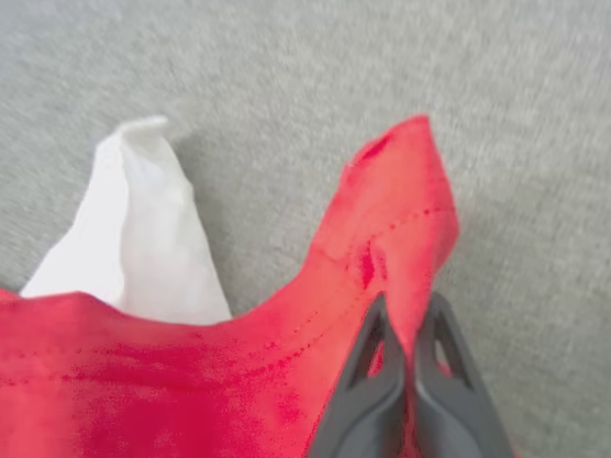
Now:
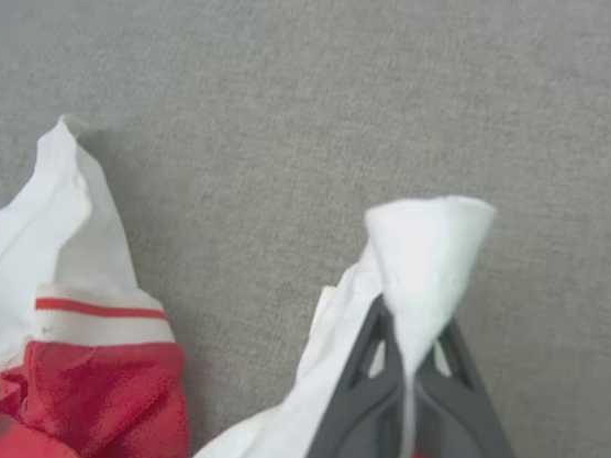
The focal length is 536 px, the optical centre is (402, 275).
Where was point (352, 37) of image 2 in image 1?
[605, 31]
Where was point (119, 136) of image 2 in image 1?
[246, 144]
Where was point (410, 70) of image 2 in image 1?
out of view
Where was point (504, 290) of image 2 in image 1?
out of view
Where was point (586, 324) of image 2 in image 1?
out of view
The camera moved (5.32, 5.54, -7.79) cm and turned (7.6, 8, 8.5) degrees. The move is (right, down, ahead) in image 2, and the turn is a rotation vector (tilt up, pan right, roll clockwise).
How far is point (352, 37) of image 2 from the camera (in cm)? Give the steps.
Same point in image 1: (605, 31)
Lens distortion: small
Without the rotation = (605, 31) rotated by (-7.6, -8, -8.5) degrees = (486, 100)
Disparity in x = 486 - 352 = 134 px
Pixels from centre = 486 - 402 = 84 px
Depth = (focal length * move right - pixels from centre * move ahead) / disparity = (536 * 5.32 - 84 * (-7.79)) / 134 = (2851.52 - (-654.36)) / 134 = 3505.88 / 134 = 26.2 cm
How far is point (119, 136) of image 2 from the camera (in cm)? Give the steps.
Same point in image 1: (246, 144)
Lens distortion: small
Without the rotation = (246, 144) rotated by (-7.6, -8, -8.5) degrees = (152, 243)
Disparity in y = 243 - 136 = 107 px
Pixels from centre = 243 - 275 = -32 px
Depth = (focal length * move down - pixels from centre * move ahead) / disparity = (536 * 5.54 - (-32) * (-7.79)) / 107 = (2969.44 - 249.28) / 107 = 2720.16 / 107 = 25.4 cm
